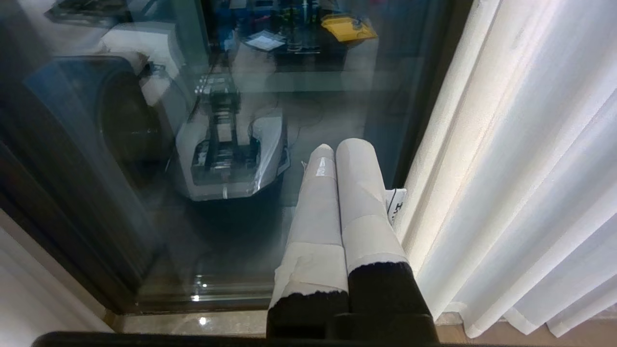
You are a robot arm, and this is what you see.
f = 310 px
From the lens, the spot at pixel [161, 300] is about 113.4cm away.
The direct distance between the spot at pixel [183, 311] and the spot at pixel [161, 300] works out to 9.0cm.
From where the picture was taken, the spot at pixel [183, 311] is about 114.2cm away.
